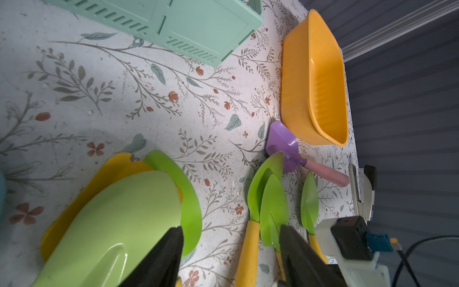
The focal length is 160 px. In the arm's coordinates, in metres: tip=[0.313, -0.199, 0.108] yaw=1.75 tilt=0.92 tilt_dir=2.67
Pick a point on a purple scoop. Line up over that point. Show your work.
Purple scoop: pixel (283, 142)
Where the gripper would land: (178, 214)
Error right in the picture ≈ 0.187 m
Error up in the picture ≈ 0.093 m
Picture right, in the arm's axes = (cos(yaw), sin(yaw)) = (cos(1.75), sin(1.75)) = (-0.178, 0.984)
Picture up, in the arm's axes = (-sin(yaw), cos(yaw)) = (-0.984, -0.178)
Move = error right × picture right + error up × picture up = 0.187 × (-0.178, 0.984) + 0.093 × (-0.984, -0.178) = (-0.125, 0.167) m
Target = tip + move = (0.313, -0.199) + (-0.125, 0.167) = (0.188, -0.032) m
Length of the move = √((-0.125)² + 0.167²) = 0.209 m
Lined up to begin with (within 0.02 m)? 0.209 ≥ 0.02, so no
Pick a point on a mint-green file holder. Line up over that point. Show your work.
Mint-green file holder: pixel (188, 22)
Where the gripper would land: (178, 214)
Error right in the picture ≈ -0.016 m (measured parallel to the ground, though from here the point appears right of the landing spot)
Error up in the picture ≈ 0.166 m
Picture right, in the arm's axes = (cos(yaw), sin(yaw)) = (cos(1.75), sin(1.75)) = (-0.178, 0.984)
Picture up, in the arm's axes = (-sin(yaw), cos(yaw)) = (-0.984, -0.178)
Move = error right × picture right + error up × picture up = -0.016 × (-0.178, 0.984) + 0.166 × (-0.984, -0.178) = (-0.160, -0.045) m
Target = tip + move = (0.313, -0.199) + (-0.160, -0.045) = (0.153, -0.244) m
Length of the move = √((-0.160)² + (-0.045)²) = 0.166 m
Lined up to begin with (within 0.02 m)? 0.166 ≥ 0.02, so no
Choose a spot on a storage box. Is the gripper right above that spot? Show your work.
Storage box: pixel (320, 82)
Where the gripper would land: (178, 214)
Error right in the picture ≈ 0.347 m
Error up in the picture ≈ 0.258 m
Picture right, in the arm's axes = (cos(yaw), sin(yaw)) = (cos(1.75), sin(1.75)) = (-0.178, 0.984)
Picture up, in the arm's axes = (-sin(yaw), cos(yaw)) = (-0.984, -0.178)
Move = error right × picture right + error up × picture up = 0.347 × (-0.178, 0.984) + 0.258 × (-0.984, -0.178) = (-0.316, 0.296) m
Target = tip + move = (0.313, -0.199) + (-0.316, 0.296) = (-0.003, 0.097) m
Length of the move = √((-0.316)² + 0.296²) = 0.433 m
Lined up (within 0.02 m)? 0.433 ≥ 0.02, so no
